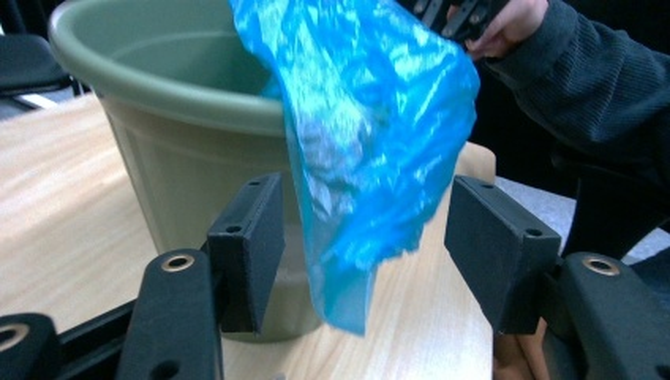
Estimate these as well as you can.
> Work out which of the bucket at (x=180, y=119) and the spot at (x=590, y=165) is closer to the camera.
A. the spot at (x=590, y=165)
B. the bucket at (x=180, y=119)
B. the bucket at (x=180, y=119)
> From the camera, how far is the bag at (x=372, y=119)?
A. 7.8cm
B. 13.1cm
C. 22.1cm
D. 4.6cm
B. 13.1cm
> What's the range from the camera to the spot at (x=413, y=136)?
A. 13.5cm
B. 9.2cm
A. 13.5cm
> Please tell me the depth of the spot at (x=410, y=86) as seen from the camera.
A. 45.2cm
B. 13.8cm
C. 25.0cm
B. 13.8cm
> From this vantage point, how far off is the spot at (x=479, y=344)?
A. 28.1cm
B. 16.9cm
A. 28.1cm
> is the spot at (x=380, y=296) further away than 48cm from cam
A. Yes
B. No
B. No
